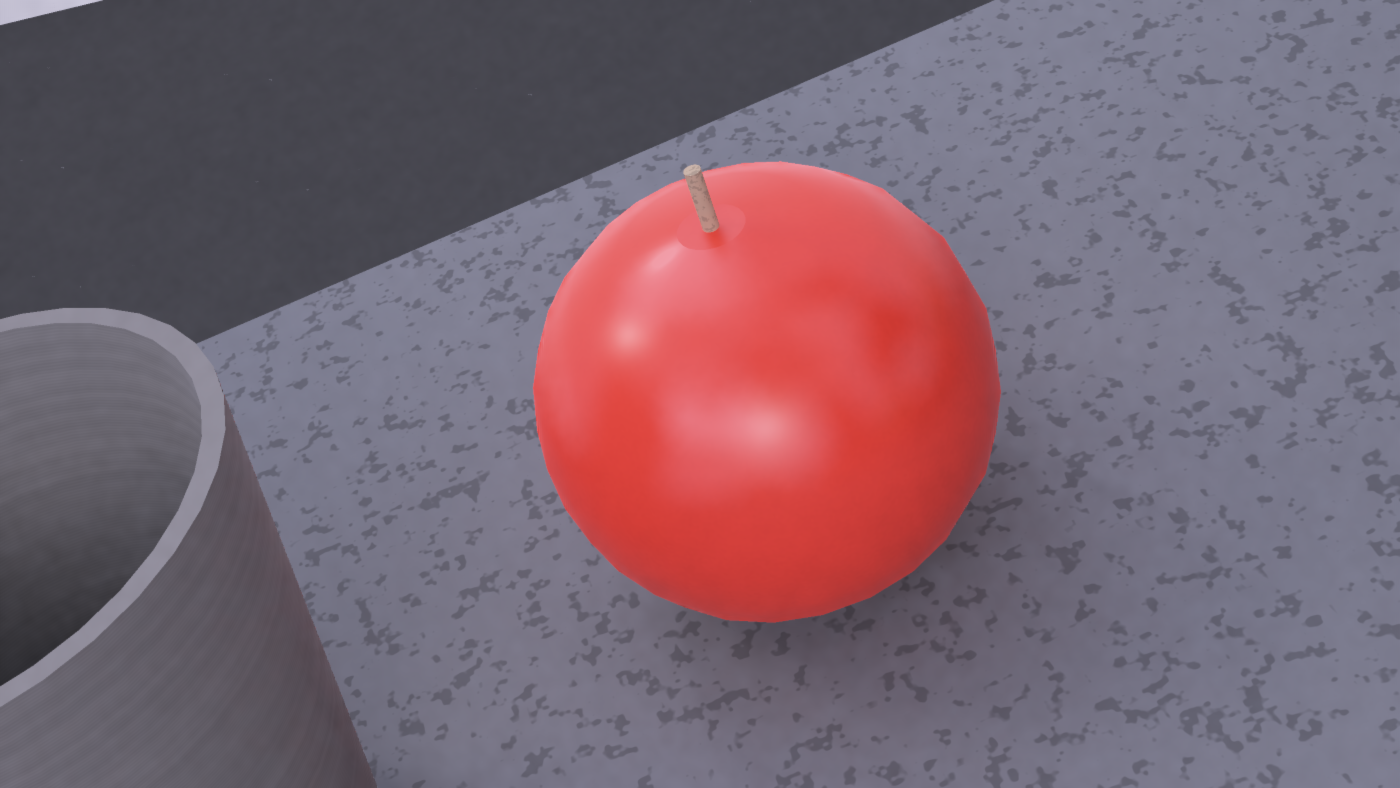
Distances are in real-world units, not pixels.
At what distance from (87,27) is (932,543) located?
8.535 feet

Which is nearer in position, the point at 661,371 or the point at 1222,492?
the point at 661,371

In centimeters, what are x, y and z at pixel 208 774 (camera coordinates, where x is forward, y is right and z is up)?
(23.7, -5.9, -4.6)

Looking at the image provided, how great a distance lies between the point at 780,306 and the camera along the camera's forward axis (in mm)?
268

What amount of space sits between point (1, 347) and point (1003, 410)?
6.26 inches

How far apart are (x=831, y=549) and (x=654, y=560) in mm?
26

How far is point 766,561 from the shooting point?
0.901 ft

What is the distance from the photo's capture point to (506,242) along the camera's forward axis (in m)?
0.404

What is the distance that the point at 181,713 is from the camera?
0.229 m

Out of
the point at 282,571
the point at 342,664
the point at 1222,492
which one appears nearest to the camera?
the point at 282,571

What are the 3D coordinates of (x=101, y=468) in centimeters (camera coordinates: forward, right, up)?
(27.6, -8.4, -1.0)

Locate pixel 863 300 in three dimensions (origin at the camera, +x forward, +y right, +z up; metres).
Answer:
(0.270, 0.022, 0.013)

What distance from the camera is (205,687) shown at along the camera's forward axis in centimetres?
23.2

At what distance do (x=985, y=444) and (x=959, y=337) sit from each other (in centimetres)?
1.8

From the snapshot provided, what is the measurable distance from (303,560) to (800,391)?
0.123 meters

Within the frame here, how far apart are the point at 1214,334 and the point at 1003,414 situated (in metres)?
0.038

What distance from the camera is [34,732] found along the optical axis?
0.705 ft

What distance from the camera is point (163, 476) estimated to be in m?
0.274

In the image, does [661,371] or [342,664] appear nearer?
[661,371]

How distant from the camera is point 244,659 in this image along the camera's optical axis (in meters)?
0.238

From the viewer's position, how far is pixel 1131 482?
0.311 metres

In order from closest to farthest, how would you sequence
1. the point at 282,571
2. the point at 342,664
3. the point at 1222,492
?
1. the point at 282,571
2. the point at 1222,492
3. the point at 342,664
